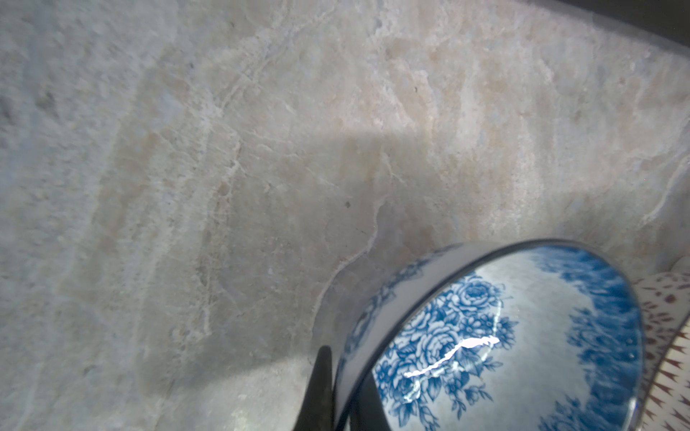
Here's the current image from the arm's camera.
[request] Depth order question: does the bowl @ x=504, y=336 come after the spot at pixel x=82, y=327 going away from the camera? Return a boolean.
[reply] True
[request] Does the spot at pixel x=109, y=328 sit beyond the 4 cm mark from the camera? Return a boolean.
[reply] True
